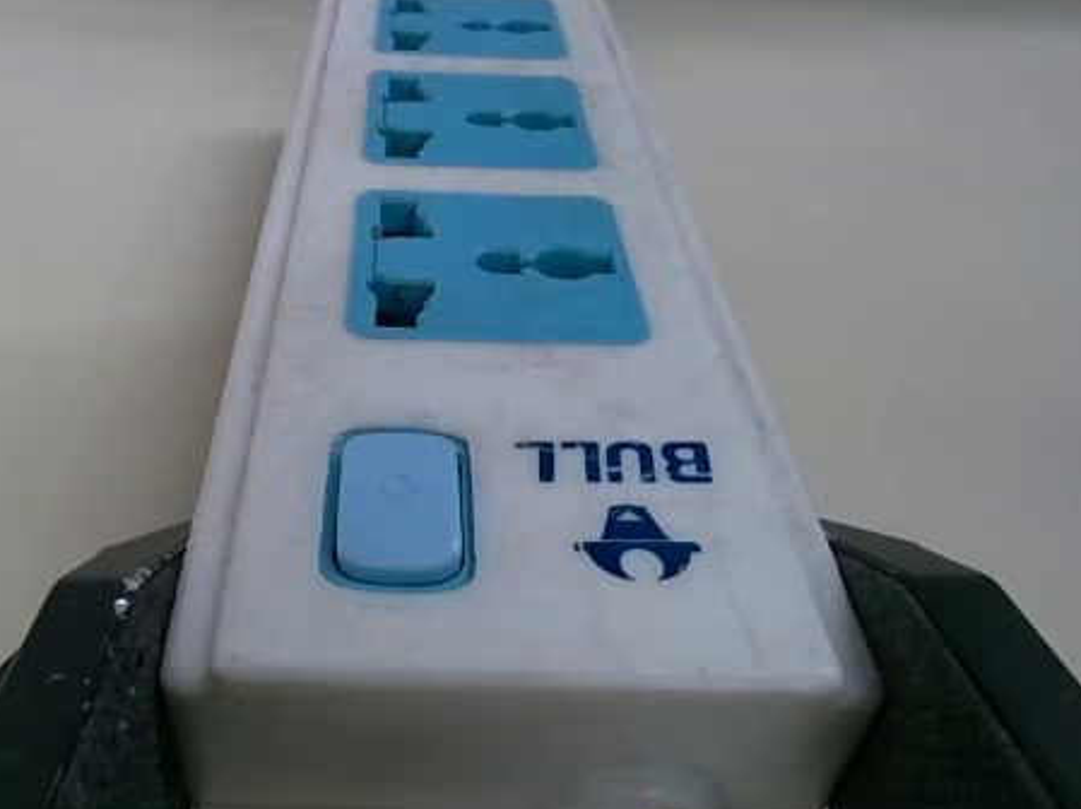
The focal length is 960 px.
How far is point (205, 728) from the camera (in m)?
0.076
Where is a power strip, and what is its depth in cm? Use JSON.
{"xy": [511, 499], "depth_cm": 8.7}
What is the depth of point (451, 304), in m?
0.108
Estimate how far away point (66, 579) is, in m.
0.075
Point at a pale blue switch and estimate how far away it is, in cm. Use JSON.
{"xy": [398, 509], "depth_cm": 8.4}
